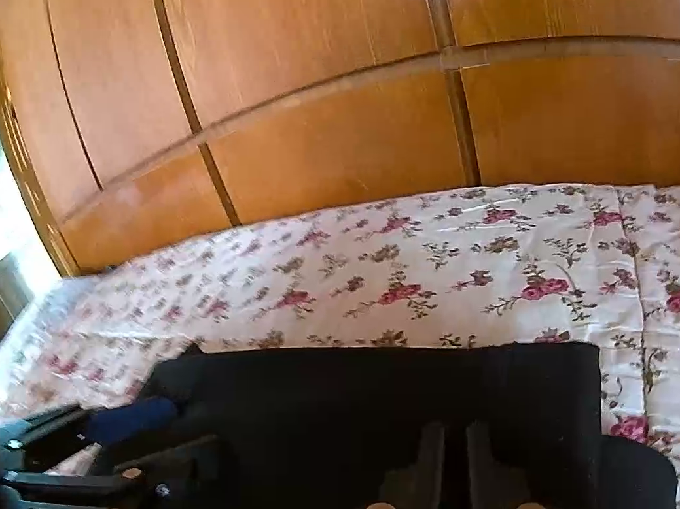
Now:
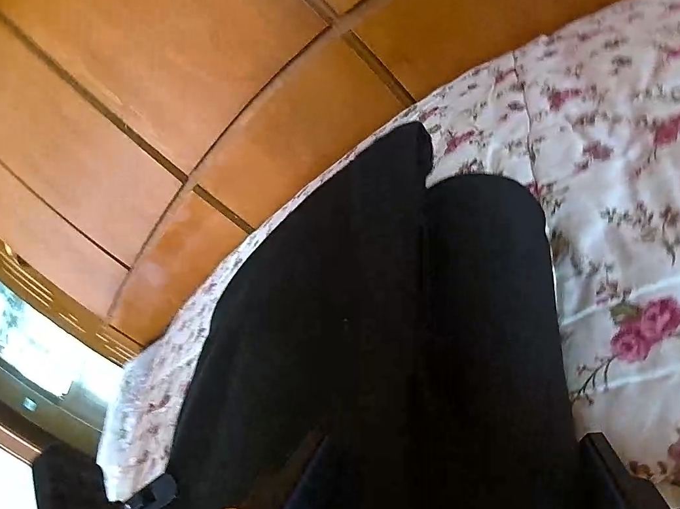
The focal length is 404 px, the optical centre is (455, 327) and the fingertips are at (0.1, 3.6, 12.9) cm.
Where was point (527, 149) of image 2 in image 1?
[641, 360]
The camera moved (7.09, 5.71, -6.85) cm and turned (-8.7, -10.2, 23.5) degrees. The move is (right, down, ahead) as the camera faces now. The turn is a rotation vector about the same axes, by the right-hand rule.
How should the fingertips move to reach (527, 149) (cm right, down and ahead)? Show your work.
In image 1: (641, 360)
Lens distortion: significant, but it mostly cancels in the depth
With the camera's turn undone = (641, 360) rotated by (8.7, 10.2, -23.5) degrees = (723, 198)
Parallax in x = 723 − 527 = 196 px
Pixels from centre = 723 − 455 = 268 px
Depth = (focal length × move right − pixels from centre × move ahead) ÷ parallax = (404 × 7.09 − 268 × (-6.85)) ÷ 196 = (2864.36 − (-1835.8)) ÷ 196 = 4700.16 ÷ 196 = 24.0 cm
Right of the camera ≈ 4.6 cm
Down from the camera ≈ -11.5 cm
Offset = (right, down, depth) − fingertips = (4.6, -11.5, 24.0) − (0.1, 3.6, 12.9) = (4.5, -15.1, 11.1) cm
Between the fingers? no
